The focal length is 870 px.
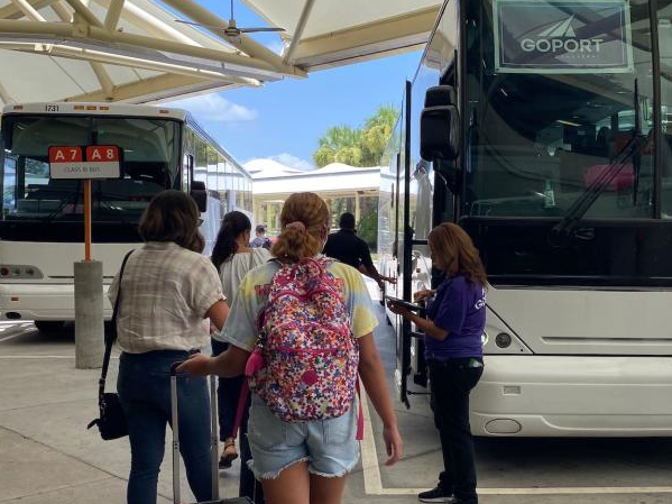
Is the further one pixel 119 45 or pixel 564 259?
pixel 119 45

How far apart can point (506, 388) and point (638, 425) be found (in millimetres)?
901

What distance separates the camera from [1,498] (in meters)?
5.53

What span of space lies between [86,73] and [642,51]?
24.1m

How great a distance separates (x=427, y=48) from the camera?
7.65 metres

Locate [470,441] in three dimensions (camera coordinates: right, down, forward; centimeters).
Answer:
(78, 110, 499)

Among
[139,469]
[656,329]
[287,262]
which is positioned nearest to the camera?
[287,262]

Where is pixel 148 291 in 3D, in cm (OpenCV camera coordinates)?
(-85, 18, 405)

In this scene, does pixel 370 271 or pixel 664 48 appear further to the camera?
pixel 370 271

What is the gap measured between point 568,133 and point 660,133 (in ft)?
1.95

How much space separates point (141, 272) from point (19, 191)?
30.2ft

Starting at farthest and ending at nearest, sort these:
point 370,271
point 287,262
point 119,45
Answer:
point 119,45 → point 370,271 → point 287,262

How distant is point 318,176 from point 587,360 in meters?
37.2

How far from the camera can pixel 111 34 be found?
56.3 ft

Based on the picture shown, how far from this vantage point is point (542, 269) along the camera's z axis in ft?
17.9

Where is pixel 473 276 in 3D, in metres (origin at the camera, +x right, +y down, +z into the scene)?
(0.78, 0.14, 4.88)

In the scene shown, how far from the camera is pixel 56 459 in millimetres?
6440

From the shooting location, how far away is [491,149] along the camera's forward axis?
5.50 m

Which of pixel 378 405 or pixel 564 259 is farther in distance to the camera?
pixel 564 259

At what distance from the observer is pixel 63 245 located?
12427 millimetres

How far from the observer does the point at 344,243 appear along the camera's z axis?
10.5m

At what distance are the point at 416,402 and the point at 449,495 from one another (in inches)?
129

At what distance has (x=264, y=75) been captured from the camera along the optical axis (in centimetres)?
2050
